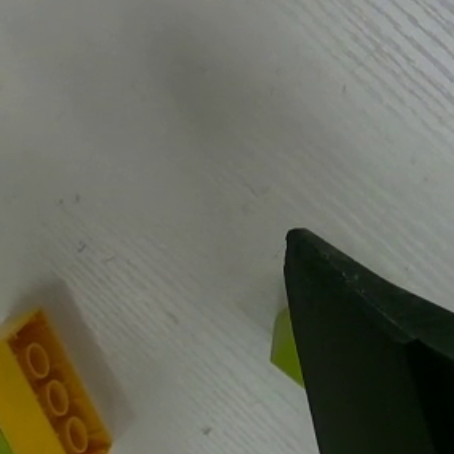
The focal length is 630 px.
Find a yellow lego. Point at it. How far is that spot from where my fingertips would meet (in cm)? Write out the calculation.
Where the fingertips would meet: at (130, 245), depth: about 14.9 cm
Yellow lego: at (45, 414), depth: about 22.0 cm
Forward = object depth - fingertip depth = 22.0 - 14.9 = 7.1 cm
Right of the fingertips: about -3.2 cm
Down from the fingertips: about 6.9 cm
Straight-line distance = sqrt(forward^2 + right^2 + down^2) = sqrt(7.1^2 + (-3.2)^2 + 6.9^2) = 10.4 cm
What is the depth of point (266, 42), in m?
0.210
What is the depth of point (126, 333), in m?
0.241
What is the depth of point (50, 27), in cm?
22.6
